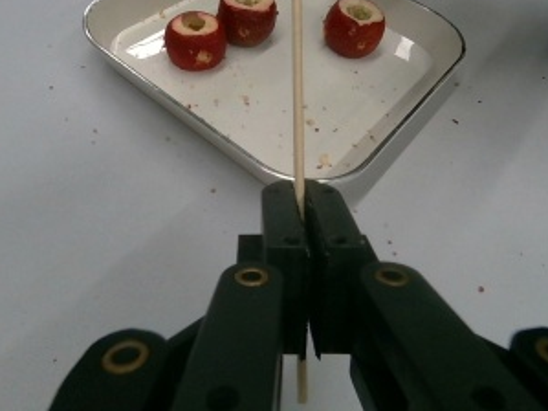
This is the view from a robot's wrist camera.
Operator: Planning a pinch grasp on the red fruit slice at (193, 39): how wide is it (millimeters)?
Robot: about 27 millimeters
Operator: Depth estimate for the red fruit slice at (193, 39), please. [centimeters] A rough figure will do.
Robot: about 18 centimeters
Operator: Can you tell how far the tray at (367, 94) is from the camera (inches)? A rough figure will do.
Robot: about 8 inches
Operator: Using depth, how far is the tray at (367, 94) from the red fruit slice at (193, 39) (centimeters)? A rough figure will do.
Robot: about 9 centimeters
